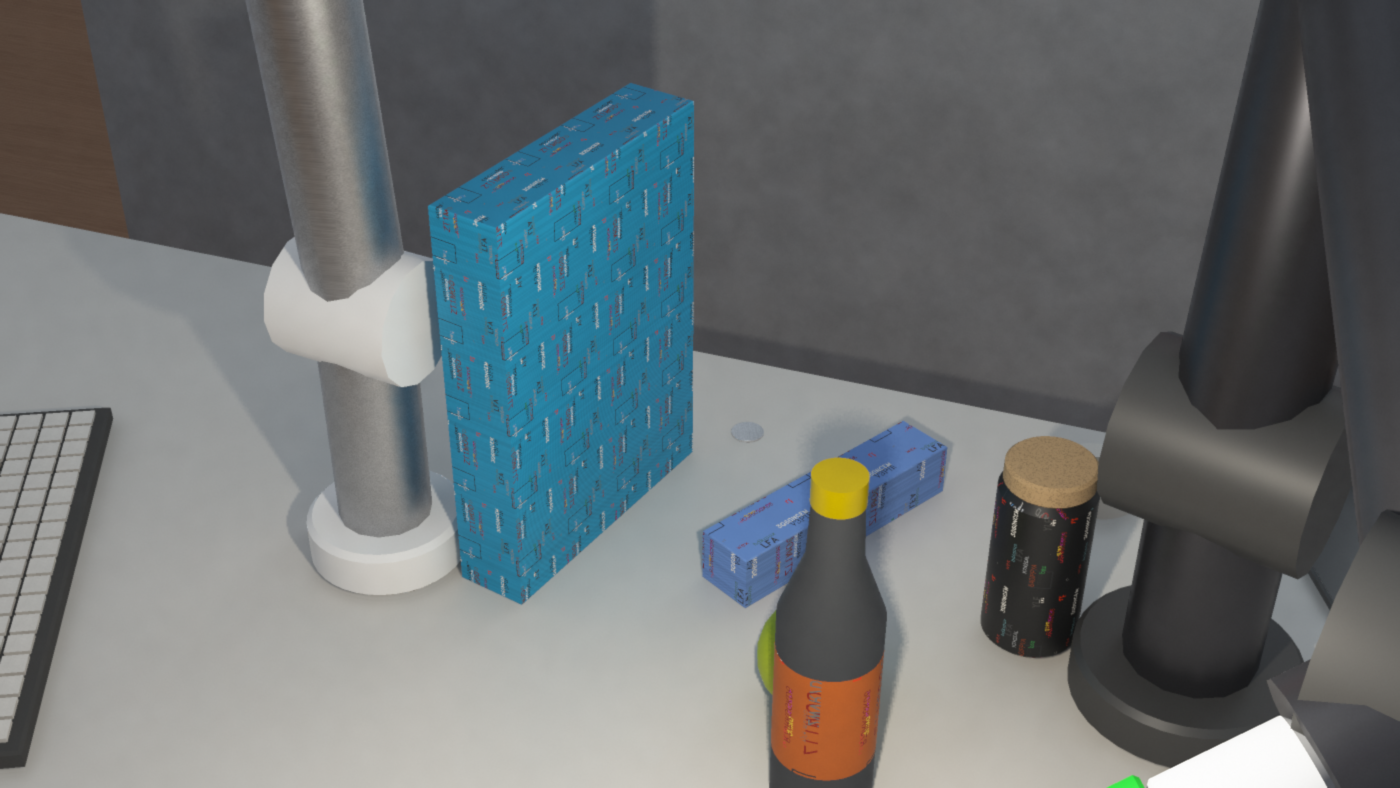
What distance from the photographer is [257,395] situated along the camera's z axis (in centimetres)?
136.2

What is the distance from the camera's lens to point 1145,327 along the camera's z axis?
1665mm

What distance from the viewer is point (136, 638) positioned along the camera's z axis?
3.721ft

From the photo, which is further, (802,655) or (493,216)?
(493,216)

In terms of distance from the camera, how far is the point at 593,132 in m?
1.103

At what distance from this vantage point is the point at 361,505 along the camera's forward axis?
45.36 inches

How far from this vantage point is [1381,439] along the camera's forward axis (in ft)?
2.266

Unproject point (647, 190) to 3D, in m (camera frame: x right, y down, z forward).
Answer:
(-0.034, -0.131, 1.129)

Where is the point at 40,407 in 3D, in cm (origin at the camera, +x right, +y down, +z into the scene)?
(-50.5, 1.0, 134.7)

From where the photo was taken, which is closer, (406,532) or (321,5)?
(321,5)

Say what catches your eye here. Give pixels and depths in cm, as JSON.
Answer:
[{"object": "jar", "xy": [1040, 546], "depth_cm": 106.5}]

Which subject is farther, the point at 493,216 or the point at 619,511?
the point at 619,511

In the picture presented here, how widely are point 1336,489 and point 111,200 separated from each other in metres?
2.546

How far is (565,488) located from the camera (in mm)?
1161

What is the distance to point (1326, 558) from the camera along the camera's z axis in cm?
119.4

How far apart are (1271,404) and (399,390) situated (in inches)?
20.61

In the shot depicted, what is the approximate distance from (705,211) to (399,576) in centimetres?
70.5

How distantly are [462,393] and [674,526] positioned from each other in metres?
0.213
